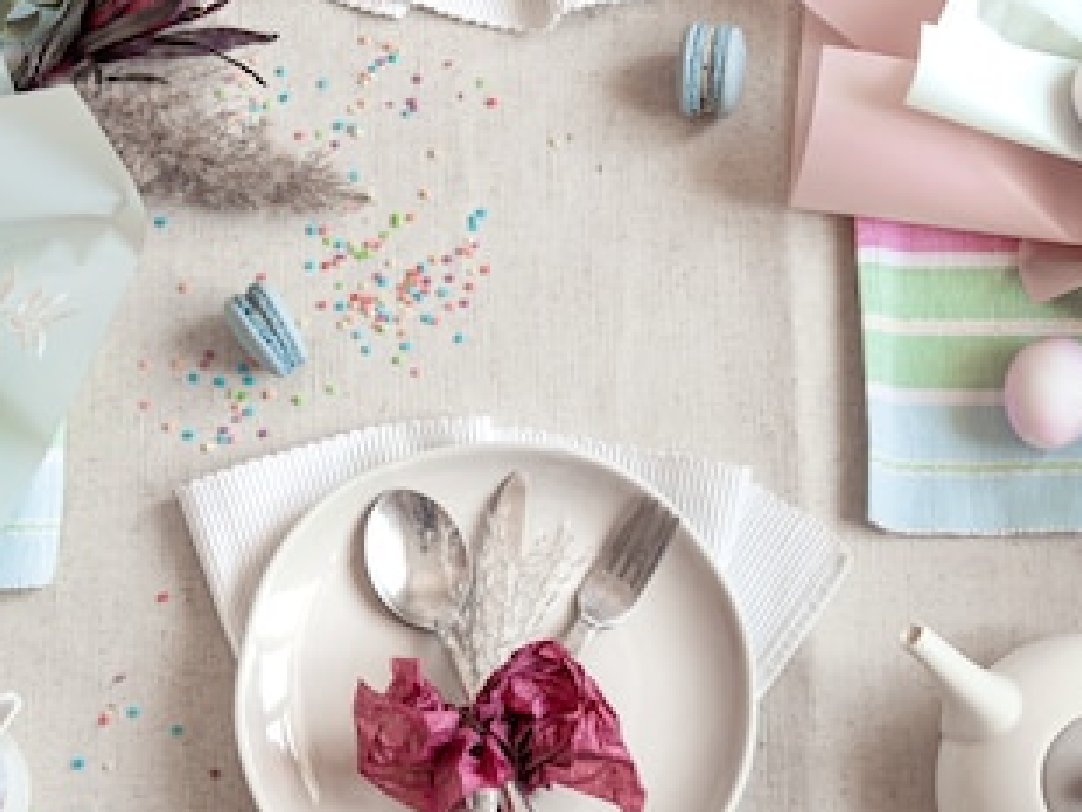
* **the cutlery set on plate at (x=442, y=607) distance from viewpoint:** 1.4 m
